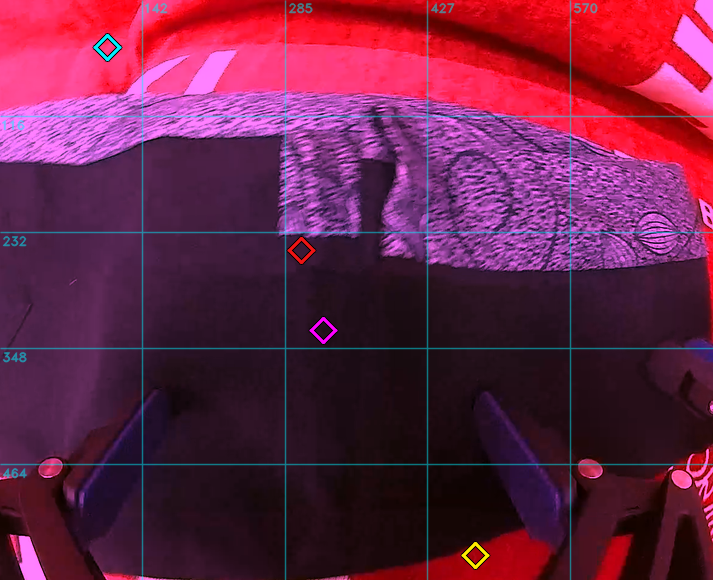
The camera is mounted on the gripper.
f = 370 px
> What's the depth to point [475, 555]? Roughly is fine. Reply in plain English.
Point [475, 555] appears at a camera distance of 12 cm.
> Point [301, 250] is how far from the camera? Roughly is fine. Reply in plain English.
Judging by eye, point [301, 250] is 13 cm from the camera.
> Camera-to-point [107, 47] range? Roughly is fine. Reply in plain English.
The camera depth at point [107, 47] is 18 cm.
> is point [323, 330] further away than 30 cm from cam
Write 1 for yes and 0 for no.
0
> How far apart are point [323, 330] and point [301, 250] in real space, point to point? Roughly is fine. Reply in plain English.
Point [301, 250] lies at a distance from point [323, 330] of about 3 cm.
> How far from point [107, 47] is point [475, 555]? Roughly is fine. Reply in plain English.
The distance of point [475, 555] from point [107, 47] is about 36 cm.
